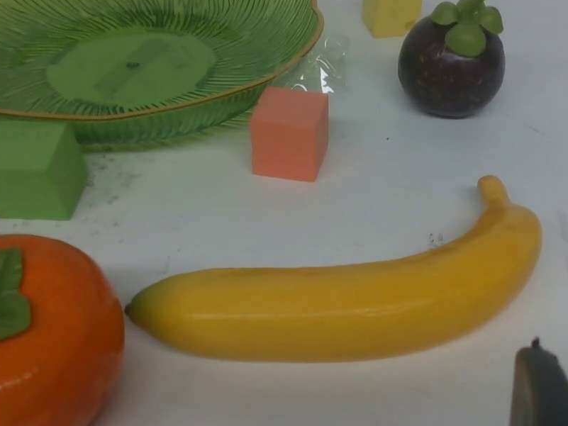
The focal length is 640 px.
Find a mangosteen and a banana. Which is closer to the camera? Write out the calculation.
Mangosteen: at (450, 56), depth: about 37.2 cm
Banana: at (378, 310), depth: about 25.5 cm
Comparison: 25.5 < 37.2
Closer: banana
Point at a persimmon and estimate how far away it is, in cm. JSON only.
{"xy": [6, 322], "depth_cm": 20.3}
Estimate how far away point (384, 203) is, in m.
0.35
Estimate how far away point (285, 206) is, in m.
0.34
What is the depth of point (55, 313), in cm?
21.2
